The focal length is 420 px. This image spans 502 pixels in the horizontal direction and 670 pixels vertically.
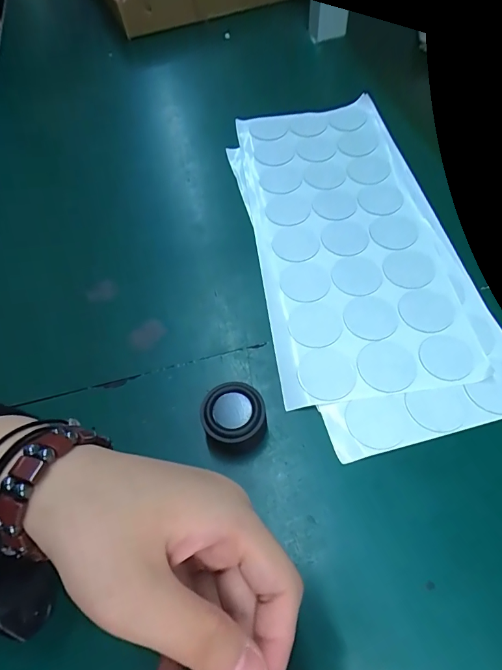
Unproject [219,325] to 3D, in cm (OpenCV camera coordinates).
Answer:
(-2.3, -0.7, 31.3)

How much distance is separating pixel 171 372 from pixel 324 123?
29.3 centimetres

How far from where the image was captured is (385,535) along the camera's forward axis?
228 millimetres

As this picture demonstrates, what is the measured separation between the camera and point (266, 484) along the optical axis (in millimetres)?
249

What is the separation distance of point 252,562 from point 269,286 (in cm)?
21.6

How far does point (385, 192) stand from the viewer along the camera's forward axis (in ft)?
1.198

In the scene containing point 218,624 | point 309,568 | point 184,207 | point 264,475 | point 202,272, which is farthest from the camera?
point 184,207

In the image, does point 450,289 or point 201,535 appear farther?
point 450,289

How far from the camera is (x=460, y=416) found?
25.8 centimetres

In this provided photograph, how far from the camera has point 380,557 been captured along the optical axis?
223 millimetres

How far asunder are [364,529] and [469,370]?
126 millimetres

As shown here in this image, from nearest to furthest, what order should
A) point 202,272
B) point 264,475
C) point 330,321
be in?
point 264,475 → point 330,321 → point 202,272

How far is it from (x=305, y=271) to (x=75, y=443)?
21.9 cm

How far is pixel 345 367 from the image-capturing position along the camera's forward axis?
0.926 feet

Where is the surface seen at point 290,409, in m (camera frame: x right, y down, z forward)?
(0.026, 0.049, 0.273)

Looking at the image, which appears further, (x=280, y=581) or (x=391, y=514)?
(x=391, y=514)

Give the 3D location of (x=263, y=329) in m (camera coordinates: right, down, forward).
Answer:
(0.010, -0.004, 0.307)

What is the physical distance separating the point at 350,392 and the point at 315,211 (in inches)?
6.51

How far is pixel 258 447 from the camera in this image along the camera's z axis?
0.262 m

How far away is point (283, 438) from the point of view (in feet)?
0.862

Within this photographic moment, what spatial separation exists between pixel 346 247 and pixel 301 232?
0.039m

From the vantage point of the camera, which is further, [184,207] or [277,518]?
[184,207]

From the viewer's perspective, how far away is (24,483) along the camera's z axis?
14.3cm
